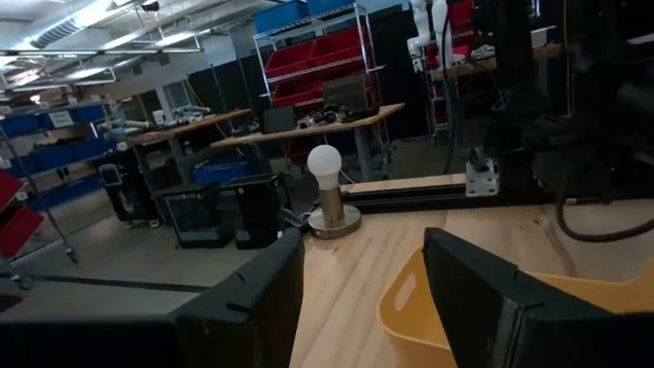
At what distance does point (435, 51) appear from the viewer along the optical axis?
2363 millimetres

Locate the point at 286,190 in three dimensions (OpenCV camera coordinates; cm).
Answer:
(-31.0, 5.1, 254.9)

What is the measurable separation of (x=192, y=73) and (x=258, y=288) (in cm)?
521.9

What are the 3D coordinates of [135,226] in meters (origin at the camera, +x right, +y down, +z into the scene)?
(-2.186, 0.486, 3.778)

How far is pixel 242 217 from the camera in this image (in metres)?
2.516

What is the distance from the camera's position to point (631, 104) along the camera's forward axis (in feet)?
0.928

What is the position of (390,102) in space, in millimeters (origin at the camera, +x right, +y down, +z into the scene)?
(676, -874, 3566)

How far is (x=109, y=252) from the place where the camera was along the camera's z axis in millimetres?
3178

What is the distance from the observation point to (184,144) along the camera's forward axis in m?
3.618

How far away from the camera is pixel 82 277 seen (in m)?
2.764

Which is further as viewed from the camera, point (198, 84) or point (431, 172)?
point (198, 84)

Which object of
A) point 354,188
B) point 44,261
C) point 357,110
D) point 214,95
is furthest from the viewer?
point 214,95

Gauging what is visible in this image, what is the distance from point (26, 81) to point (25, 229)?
2.857 m

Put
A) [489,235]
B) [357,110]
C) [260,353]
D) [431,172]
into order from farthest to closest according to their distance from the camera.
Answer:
[431,172] > [357,110] > [489,235] > [260,353]

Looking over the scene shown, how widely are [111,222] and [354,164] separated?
3110mm

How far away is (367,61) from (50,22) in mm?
4305

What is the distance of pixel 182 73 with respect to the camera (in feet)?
15.603

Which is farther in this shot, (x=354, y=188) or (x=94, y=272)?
(x=94, y=272)

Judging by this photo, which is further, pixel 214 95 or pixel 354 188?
pixel 214 95

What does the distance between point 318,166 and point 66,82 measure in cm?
566.8

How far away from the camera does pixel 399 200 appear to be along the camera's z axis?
0.620 m

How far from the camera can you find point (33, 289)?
2.745 m

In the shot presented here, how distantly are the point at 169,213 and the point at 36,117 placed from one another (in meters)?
2.401
